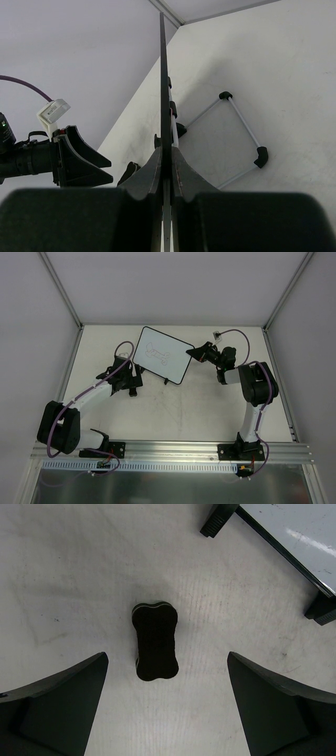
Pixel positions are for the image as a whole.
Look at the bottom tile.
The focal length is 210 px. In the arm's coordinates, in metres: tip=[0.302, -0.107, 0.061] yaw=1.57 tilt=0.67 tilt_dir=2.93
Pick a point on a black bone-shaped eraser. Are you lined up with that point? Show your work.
Black bone-shaped eraser: at (155, 641)
Going straight down, the gripper lands at: (160, 642)
Gap right in the picture ≈ -0.005 m
Gap up in the picture ≈ 0.001 m
Picture right, in the arm's axes = (cos(yaw), sin(yaw)) = (cos(1.57), sin(1.57)) = (0.001, 1.000)
Picture up, in the arm's axes = (-sin(yaw), cos(yaw)) = (-1.000, 0.001)
Move = gap right × picture right + gap up × picture up = -0.005 × (0.001, 1.000) + 0.001 × (-1.000, 0.001) = (-0.001, -0.005) m
New position = tip + move = (0.302, -0.107) + (-0.001, -0.005) = (0.301, -0.112) m
Length of the move = √((-0.001)² + (-0.005)²) = 0.005 m
Lined up (within 0.02 m)? 0.005 < 0.02, so yes
